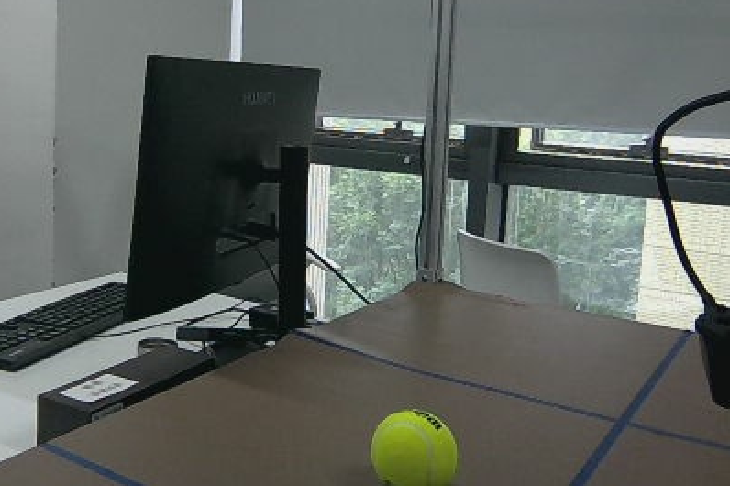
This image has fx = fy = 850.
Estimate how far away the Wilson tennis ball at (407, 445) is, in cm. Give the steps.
Physical size ≈ 6.8 cm
Opposite edges: (382, 420), (447, 485)
Size in the image = √((447 − 382)² + (485 − 420)²) = 92 px
Depth = focal length × physical size ÷ size in the image = 850 × 6.8 ÷ 92 = 62.8 cm
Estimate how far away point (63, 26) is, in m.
2.334
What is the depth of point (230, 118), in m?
1.139
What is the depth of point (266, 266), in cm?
130.6
